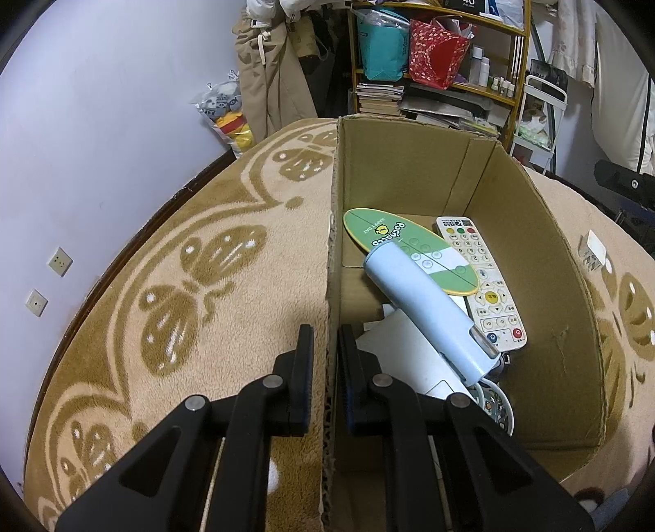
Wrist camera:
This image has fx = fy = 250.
Q1. the camera and point x=355, y=51 more than 0.3 m apart? Yes or no?
A1. Yes

Q2. Point x=297, y=289 is how far from point x=355, y=51?
A2. Approximately 0.999 m

Q3. So how far away from us is point x=396, y=329 in this picture?
A3. Approximately 0.146 m

Q4. What's the camera's distance to point x=498, y=317?
A4. Approximately 0.144 m

Q5. how far point x=234, y=285 from point x=452, y=177
A5. Approximately 0.231 m

Q6. What's the range from the camera to point x=297, y=289?
A6. Approximately 0.226 m

